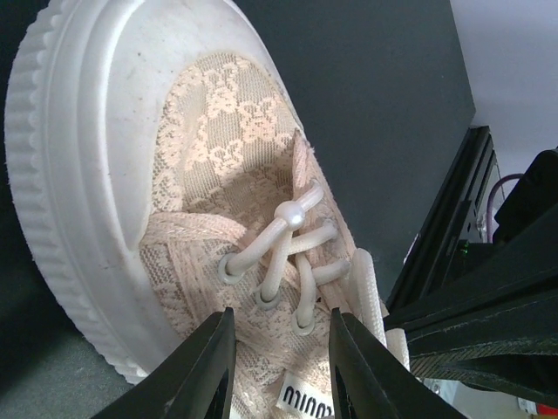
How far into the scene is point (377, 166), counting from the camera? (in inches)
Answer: Roughly 10.7 inches from the viewpoint.
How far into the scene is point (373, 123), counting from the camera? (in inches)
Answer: Roughly 10.7 inches from the viewpoint.
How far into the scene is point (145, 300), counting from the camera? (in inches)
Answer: Roughly 3.4 inches from the viewpoint.
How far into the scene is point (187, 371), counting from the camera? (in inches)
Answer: Roughly 2.4 inches from the viewpoint.
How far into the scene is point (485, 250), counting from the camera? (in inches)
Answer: Roughly 13.9 inches from the viewpoint.
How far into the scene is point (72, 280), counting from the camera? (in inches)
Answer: Roughly 3.6 inches from the viewpoint.
